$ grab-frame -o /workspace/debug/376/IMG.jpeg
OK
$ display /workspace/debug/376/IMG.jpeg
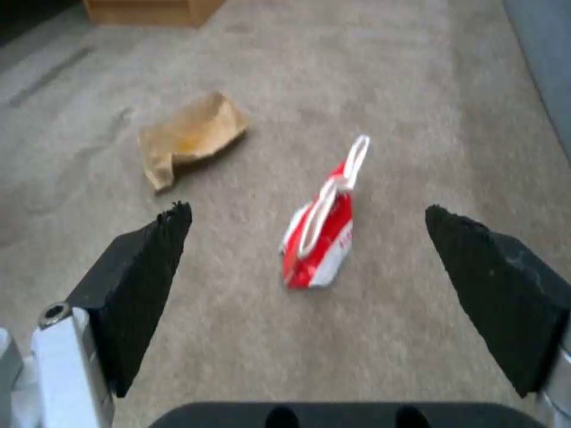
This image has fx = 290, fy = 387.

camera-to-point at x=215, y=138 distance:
46.3 centimeters
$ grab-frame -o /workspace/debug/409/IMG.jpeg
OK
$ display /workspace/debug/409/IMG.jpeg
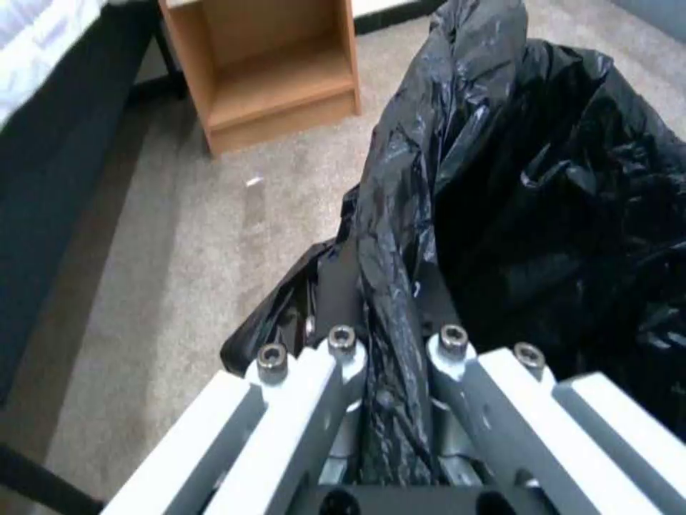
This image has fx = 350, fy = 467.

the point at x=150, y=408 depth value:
53.8 centimeters
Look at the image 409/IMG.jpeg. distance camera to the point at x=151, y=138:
101.2 centimeters
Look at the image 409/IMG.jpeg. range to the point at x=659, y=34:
91.1 centimeters
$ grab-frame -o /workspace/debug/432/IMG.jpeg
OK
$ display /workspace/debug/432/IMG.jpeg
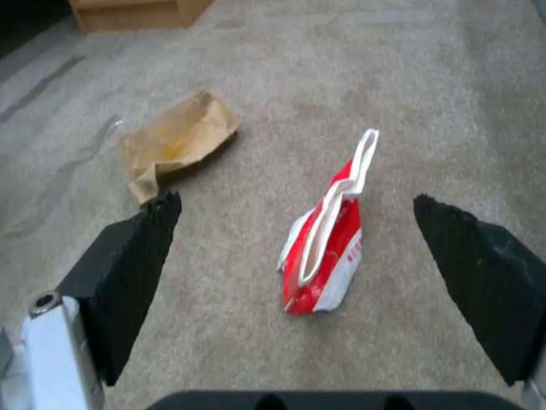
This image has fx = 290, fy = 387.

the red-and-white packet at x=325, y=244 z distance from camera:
22.6 centimeters
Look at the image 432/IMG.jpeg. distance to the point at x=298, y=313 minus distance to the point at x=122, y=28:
-60.7 centimeters
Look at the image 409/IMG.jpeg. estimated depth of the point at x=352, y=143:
84.9 centimeters
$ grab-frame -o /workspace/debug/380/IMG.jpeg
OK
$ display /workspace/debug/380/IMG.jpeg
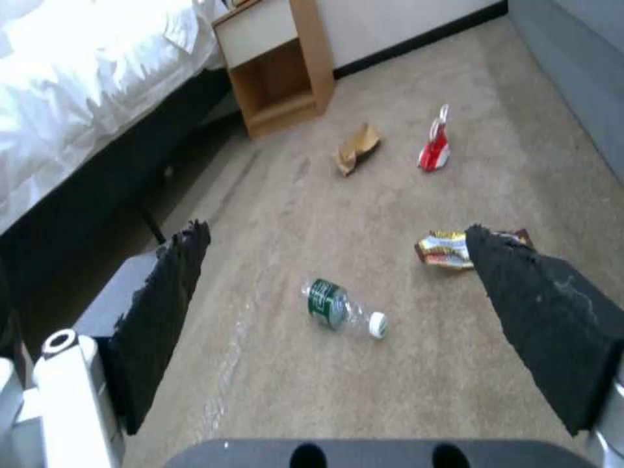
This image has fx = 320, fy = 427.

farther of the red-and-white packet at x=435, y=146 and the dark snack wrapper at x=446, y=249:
the red-and-white packet
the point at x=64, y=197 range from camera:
86.2 centimeters
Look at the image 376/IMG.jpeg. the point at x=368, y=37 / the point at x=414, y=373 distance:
62.2 centimeters
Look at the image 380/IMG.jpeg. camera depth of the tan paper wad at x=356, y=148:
99.6 centimeters
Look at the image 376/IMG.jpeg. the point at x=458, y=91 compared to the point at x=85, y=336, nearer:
the point at x=85, y=336
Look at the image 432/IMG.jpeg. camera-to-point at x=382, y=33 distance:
60.5 centimeters
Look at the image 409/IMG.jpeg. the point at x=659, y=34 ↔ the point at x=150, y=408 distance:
134.9 centimeters
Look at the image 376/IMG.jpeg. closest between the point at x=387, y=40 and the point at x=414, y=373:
the point at x=414, y=373
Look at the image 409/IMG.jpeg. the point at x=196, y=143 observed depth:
95.9 centimeters
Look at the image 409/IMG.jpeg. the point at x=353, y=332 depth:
9.9 centimeters
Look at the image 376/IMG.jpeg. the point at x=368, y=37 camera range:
70.6 centimeters
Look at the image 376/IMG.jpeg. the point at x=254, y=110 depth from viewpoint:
56.5 centimeters
